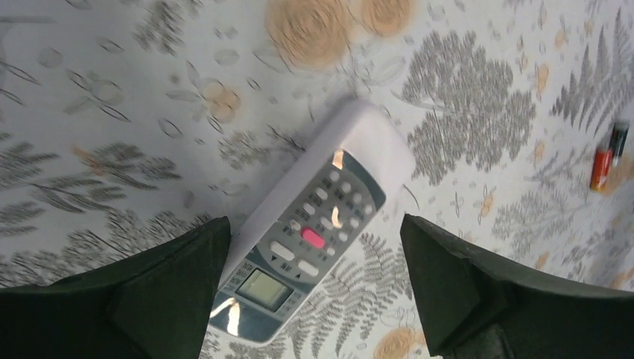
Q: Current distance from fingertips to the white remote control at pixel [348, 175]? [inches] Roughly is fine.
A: 1in.
